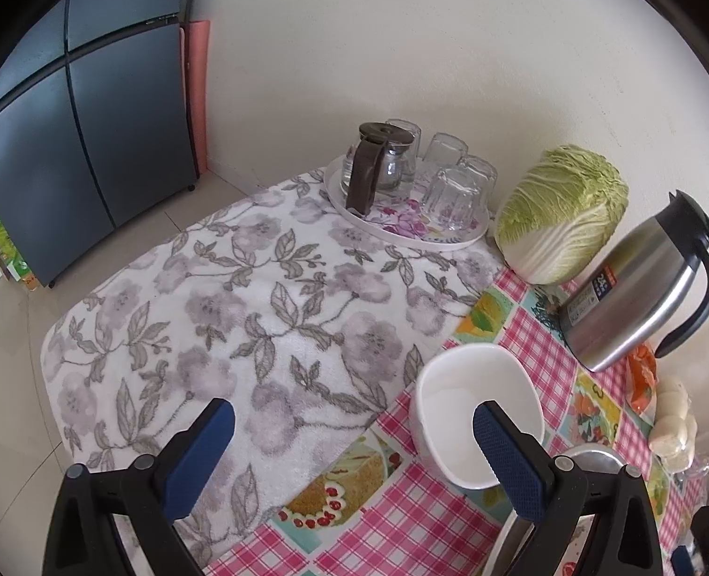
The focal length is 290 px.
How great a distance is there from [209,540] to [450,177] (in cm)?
45.2

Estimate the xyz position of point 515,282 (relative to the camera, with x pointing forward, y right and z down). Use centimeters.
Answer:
(36.6, 23.0, -1.2)

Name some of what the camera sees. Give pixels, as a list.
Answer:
- glass pot [379,165]

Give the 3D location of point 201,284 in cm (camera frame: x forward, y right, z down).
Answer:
(28.5, -16.9, -0.6)

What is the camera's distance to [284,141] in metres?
0.79

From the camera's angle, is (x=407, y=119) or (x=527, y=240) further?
(x=407, y=119)

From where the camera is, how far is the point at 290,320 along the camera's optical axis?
0.28m

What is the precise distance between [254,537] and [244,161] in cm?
114.3

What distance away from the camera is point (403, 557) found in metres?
0.15

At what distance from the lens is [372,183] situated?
0.36 m

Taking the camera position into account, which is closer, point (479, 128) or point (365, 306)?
point (365, 306)

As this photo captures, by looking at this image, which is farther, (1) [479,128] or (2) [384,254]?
(1) [479,128]

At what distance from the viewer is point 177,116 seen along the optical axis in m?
0.81

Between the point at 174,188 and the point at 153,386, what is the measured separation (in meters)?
1.14

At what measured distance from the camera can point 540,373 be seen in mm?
272

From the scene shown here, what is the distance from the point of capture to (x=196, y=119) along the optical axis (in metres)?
0.96

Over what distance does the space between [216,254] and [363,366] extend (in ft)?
0.71

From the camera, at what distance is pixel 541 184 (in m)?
0.27
